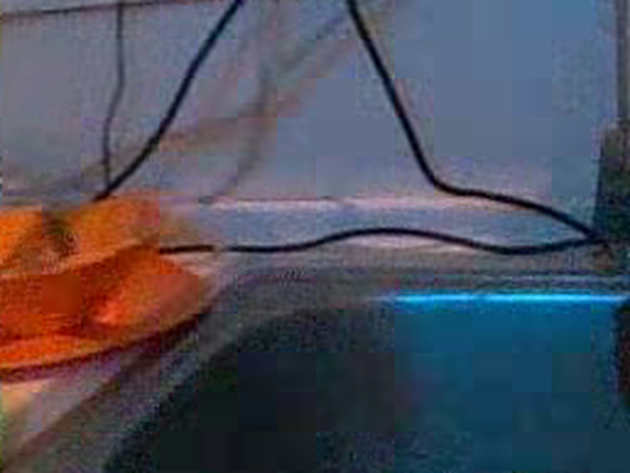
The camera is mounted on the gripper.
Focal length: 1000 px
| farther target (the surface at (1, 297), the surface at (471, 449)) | The surface at (471, 449) |
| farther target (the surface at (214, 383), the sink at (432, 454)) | The sink at (432, 454) |
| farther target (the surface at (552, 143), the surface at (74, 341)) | The surface at (552, 143) |
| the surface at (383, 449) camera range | 66.4 centimeters |
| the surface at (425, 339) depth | 65.5 centimeters |
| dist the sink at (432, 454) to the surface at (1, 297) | 30.0 centimeters |
